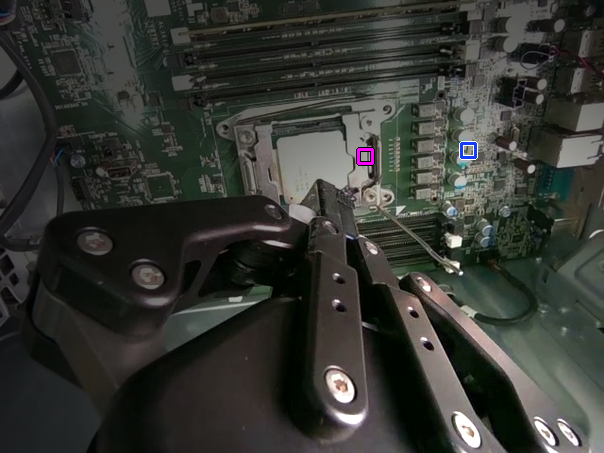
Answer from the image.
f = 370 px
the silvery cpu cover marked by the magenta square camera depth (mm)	220
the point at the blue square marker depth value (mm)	230
